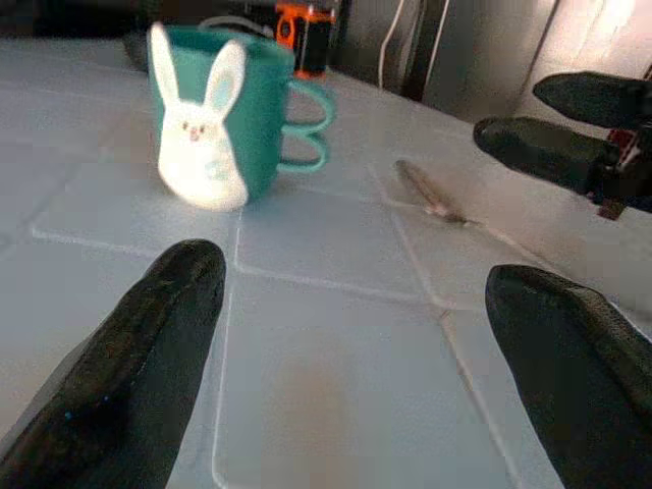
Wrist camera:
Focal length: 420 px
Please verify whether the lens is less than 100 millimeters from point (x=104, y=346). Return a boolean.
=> True
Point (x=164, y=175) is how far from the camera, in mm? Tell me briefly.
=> About 240 millimeters from the camera.
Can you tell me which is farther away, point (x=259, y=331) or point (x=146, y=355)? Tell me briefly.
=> Farther: point (x=259, y=331)
